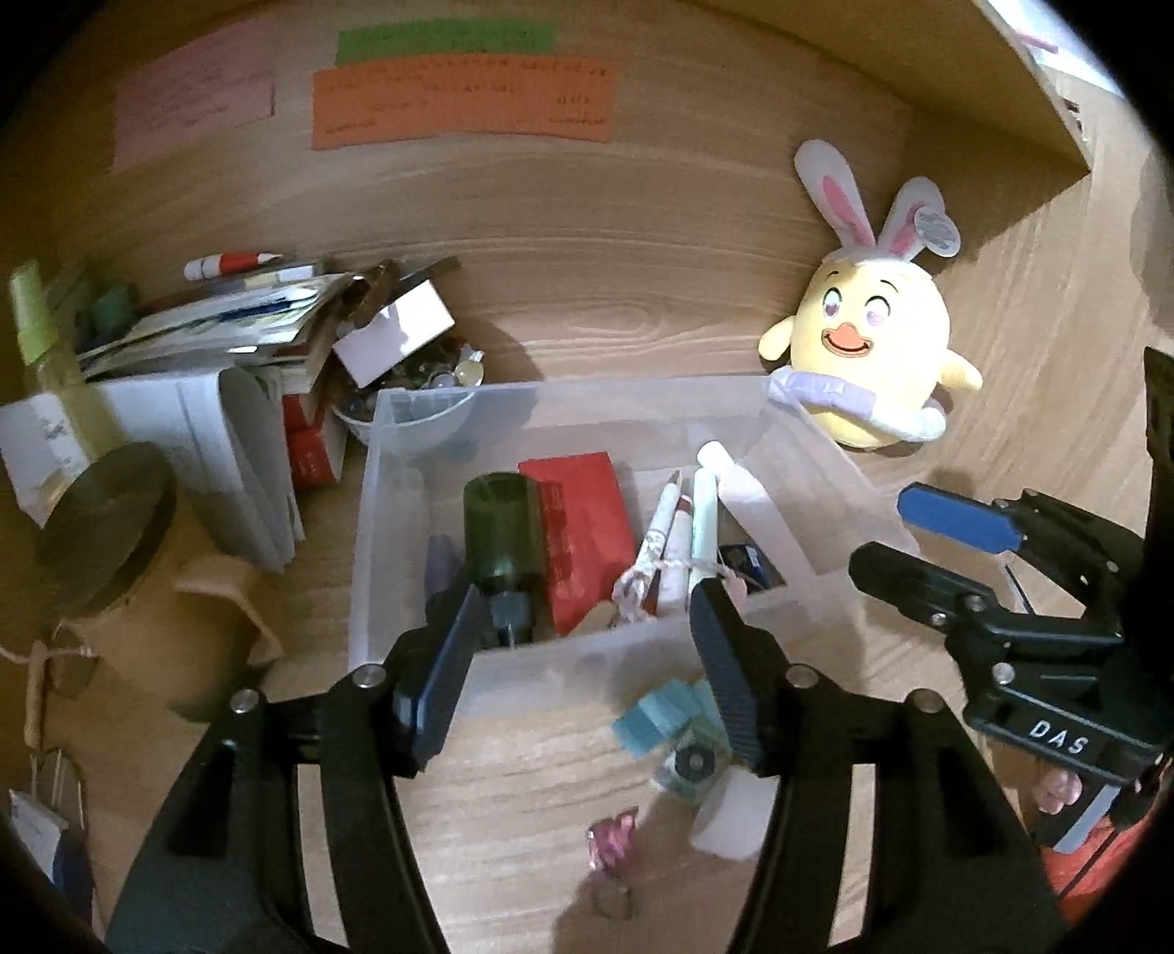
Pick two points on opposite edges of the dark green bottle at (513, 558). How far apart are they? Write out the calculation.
True size ~ 3.7 cm
Edges: (466, 561), (545, 557)
Size in pixels = sqrt((545 - 466)**2 + (561 - 557)**2) = 79 px
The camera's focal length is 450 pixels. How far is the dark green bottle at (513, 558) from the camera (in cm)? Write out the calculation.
Depth = focal length * true size / size in pixels = 450 * 3.7 / 79 = 21.1 cm
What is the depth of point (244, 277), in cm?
19.8
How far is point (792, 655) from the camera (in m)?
0.214
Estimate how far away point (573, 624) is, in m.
0.216
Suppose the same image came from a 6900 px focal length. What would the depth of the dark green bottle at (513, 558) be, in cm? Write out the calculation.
Depth = focal length * true size / size in pixels = 6900 * 3.7 / 79 = 323.2 cm
